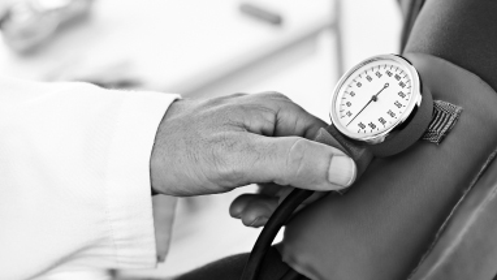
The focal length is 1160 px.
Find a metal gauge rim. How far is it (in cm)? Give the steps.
Position in the image: (402, 117)
Endpoints: (335, 125), (418, 73)
Size in pixels = √((418 − 335)² + (125 − 73)²) = 98 px
Actual size ≈ 5.9 cm
Distance = focal length × actual size / size in pixels = 1160 × 5.9 / 98 = 69.8 cm
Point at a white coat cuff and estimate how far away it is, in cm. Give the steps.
Position in the image: (134, 179)
Endpoints: (128, 267), (139, 93)
Size in pixels = √((139 − 128)² + (267 − 93)²) = 174 px
Actual size ≈ 11.8 cm
Distance = focal length × actual size / size in pixels = 1160 × 11.8 / 174 = 78.7 cm
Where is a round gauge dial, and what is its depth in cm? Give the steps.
Position in the image: (375, 98)
Endpoints: (338, 129), (411, 65)
Size in pixels = √((411 − 338)² + (129 − 65)²) = 97 px
Actual size ≈ 6.1 cm
Distance = focal length × actual size / size in pixels = 1160 × 6.1 / 97 = 72.9 cm
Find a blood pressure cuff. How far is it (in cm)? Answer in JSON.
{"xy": [429, 215], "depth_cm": 71.4}
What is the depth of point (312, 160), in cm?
69.7
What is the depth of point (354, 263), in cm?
70.6
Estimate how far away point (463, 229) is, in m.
0.694
